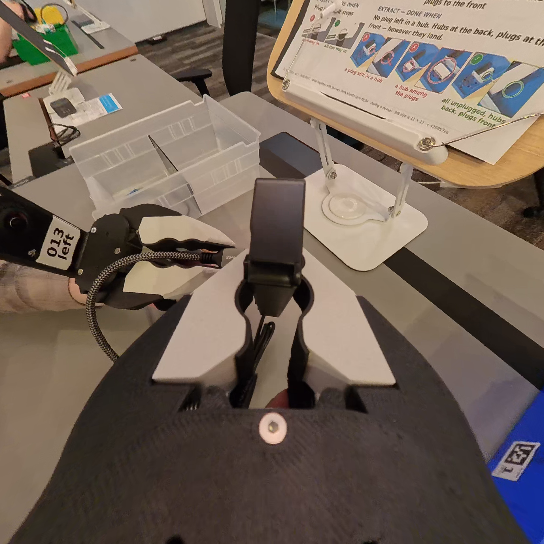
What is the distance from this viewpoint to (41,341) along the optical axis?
0.330 metres

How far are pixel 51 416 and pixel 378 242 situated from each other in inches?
19.53

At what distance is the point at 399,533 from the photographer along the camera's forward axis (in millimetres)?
37

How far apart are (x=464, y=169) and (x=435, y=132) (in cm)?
4.1

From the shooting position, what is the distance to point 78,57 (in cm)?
132.3

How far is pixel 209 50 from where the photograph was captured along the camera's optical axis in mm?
3305

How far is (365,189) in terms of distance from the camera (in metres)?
0.422

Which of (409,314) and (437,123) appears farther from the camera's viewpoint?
(409,314)

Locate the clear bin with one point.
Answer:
(164, 164)

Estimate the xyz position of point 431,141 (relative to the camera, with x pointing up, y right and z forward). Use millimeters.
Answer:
(113, 137, 197)

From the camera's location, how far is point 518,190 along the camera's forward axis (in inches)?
55.61

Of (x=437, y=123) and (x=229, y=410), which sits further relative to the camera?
(x=437, y=123)

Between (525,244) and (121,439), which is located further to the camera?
(525,244)

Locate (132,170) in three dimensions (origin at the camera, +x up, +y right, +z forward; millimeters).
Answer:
(214, -295, 482)

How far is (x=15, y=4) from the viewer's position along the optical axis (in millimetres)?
1293

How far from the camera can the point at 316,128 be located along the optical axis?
13.03 inches

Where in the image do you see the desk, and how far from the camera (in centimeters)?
(439, 312), 29.6 centimeters

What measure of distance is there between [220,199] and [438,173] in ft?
1.105

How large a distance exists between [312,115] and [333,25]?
0.295ft
